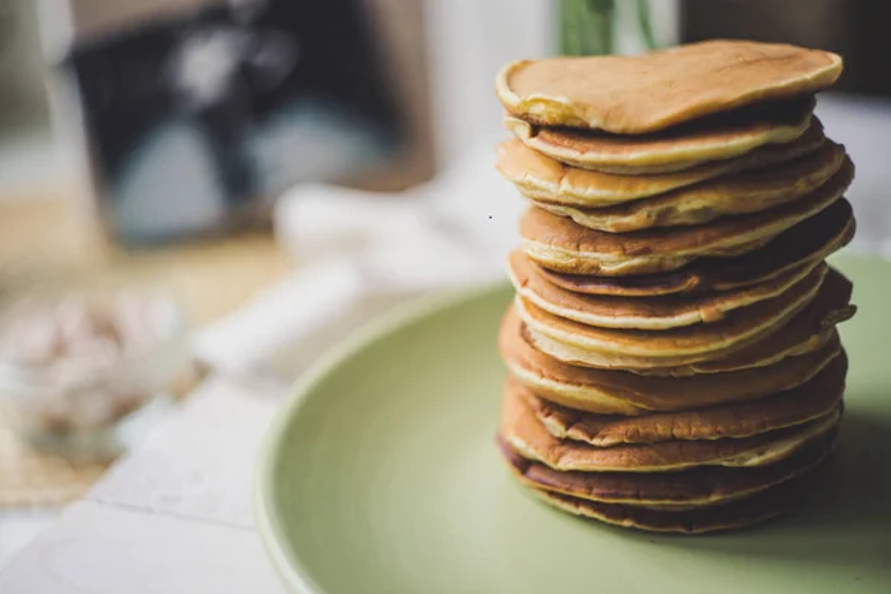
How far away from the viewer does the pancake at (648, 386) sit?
51.3 cm
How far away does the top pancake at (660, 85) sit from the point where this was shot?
49.5 cm
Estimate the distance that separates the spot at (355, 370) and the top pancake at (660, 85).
18.3 cm
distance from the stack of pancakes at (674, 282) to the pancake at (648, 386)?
3.8 cm
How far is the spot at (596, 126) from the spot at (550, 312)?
6.3 cm
